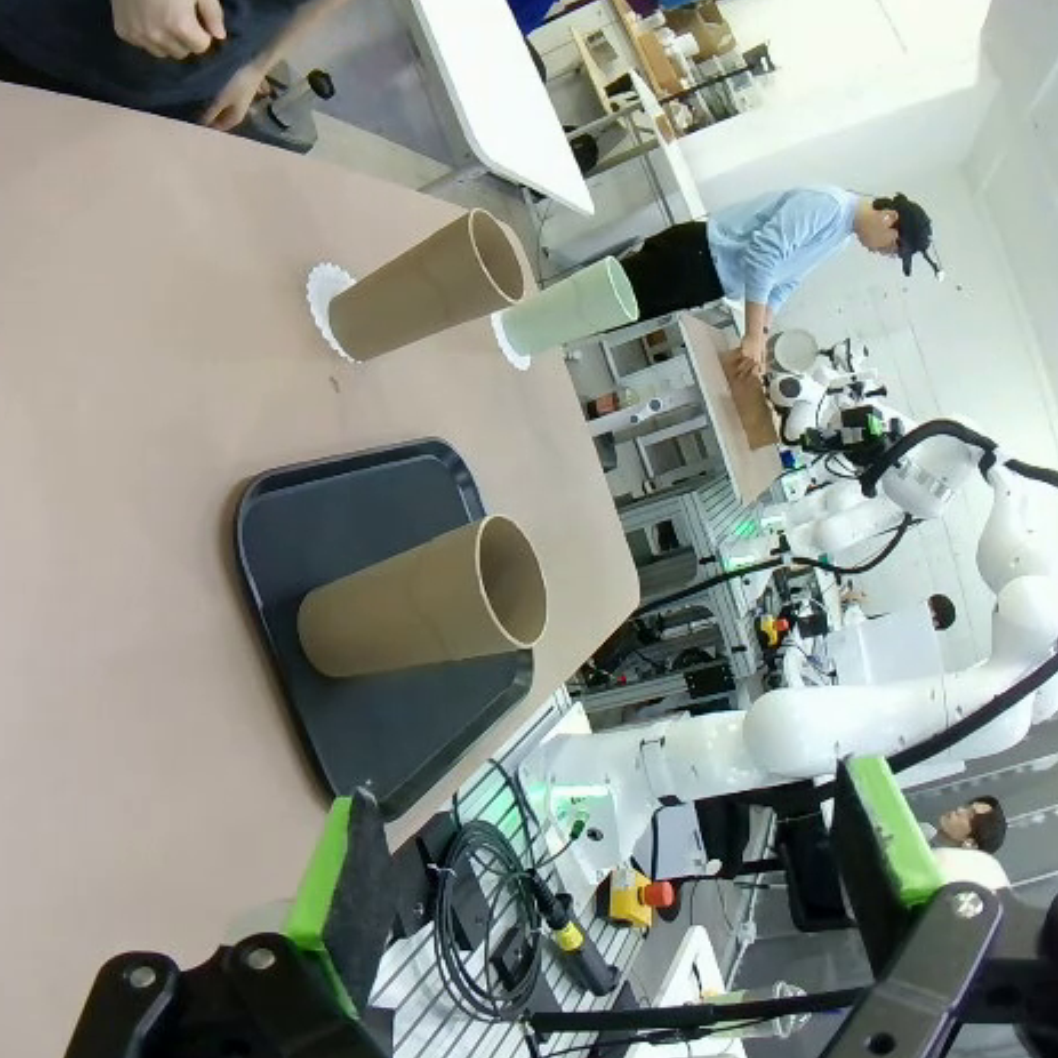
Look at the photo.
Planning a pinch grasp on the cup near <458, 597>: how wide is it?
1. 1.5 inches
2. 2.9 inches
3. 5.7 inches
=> 2. 2.9 inches
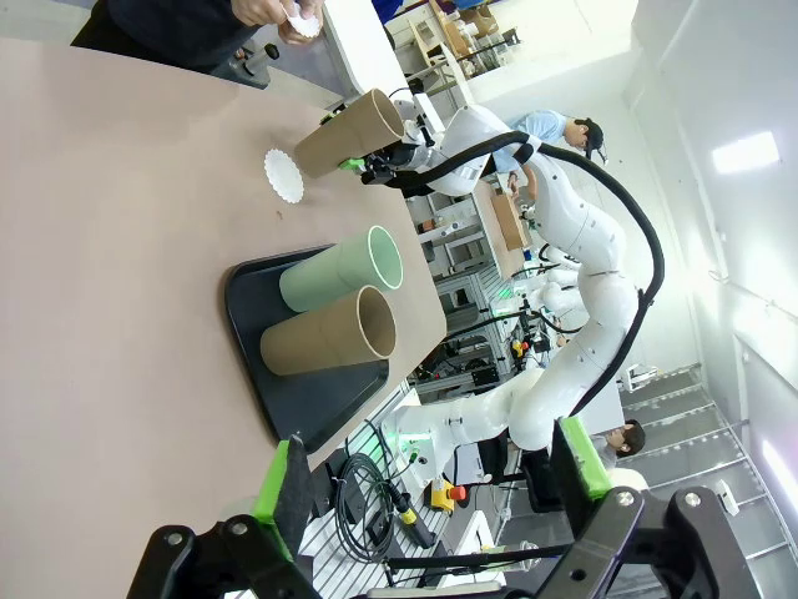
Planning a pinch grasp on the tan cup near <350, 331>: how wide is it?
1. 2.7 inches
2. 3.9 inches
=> 1. 2.7 inches
